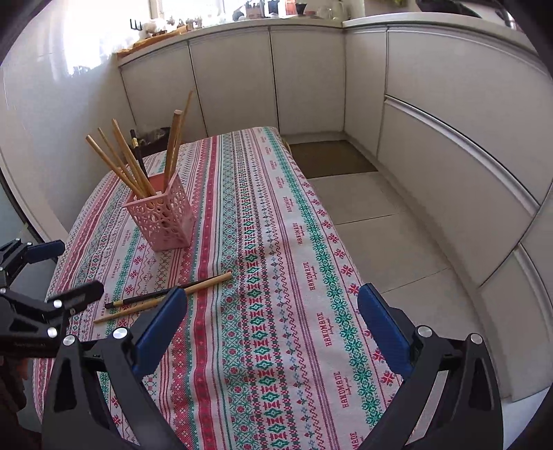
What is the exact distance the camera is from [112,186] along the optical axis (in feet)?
1.613

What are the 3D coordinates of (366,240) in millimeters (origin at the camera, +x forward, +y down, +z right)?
(688, 41, 323)

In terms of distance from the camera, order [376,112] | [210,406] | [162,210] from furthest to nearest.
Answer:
1. [376,112]
2. [162,210]
3. [210,406]

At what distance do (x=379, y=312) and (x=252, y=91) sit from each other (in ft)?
3.786

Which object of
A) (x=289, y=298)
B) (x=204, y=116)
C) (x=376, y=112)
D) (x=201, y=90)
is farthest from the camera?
(x=204, y=116)

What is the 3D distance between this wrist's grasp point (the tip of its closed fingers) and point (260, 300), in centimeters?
12.3

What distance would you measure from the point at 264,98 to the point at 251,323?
1.101m

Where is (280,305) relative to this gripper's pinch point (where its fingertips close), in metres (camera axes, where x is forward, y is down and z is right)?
(0.104, 0.050, 0.008)

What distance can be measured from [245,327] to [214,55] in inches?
44.79

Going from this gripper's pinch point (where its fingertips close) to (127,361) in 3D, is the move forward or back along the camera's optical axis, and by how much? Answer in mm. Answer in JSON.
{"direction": "back", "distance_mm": 81}

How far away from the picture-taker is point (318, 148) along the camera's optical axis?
1178 mm

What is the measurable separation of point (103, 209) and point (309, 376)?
1.837ft

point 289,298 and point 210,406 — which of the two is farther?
point 289,298

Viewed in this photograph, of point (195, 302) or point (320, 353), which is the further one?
point (195, 302)

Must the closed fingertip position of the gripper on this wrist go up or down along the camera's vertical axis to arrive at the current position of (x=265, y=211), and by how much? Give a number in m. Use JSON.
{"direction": "up", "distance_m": 0.066}

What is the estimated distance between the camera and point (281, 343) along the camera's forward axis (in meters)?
0.201

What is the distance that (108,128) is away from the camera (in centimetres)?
67.7

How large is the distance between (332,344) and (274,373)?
6.6 centimetres

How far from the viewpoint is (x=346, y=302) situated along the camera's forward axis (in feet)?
0.739

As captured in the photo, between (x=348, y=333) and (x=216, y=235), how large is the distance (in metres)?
0.233

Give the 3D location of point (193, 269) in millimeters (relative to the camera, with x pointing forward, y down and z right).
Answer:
(282, 56, -111)

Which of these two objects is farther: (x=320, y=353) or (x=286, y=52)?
(x=286, y=52)

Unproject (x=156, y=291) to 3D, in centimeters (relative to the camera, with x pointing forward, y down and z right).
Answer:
(25.3, 8.6, -16.0)

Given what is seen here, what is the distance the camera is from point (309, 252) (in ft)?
0.922

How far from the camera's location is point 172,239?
0.298 meters

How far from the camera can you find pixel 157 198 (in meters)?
0.242

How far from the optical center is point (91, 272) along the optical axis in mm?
288
